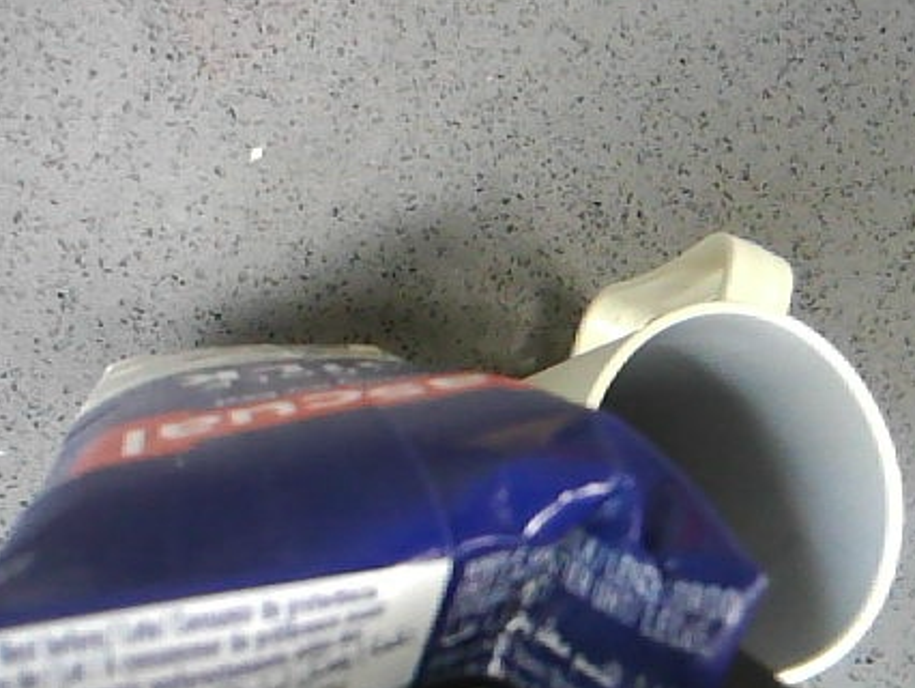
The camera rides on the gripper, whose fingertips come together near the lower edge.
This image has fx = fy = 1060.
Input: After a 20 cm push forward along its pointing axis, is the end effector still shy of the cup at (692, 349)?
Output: no
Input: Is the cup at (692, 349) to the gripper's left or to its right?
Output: right
